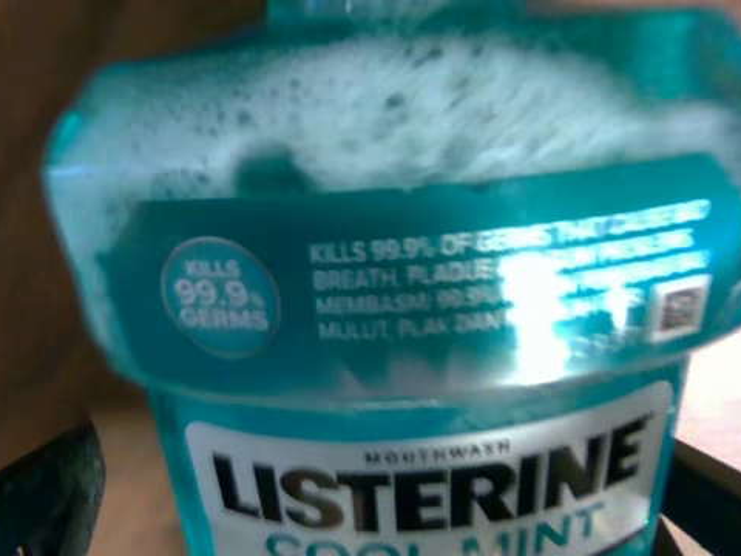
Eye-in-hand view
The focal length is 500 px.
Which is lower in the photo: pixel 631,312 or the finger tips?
The finger tips.

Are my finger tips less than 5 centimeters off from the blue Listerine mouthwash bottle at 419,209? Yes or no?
No.

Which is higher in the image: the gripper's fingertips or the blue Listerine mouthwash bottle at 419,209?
The blue Listerine mouthwash bottle at 419,209.

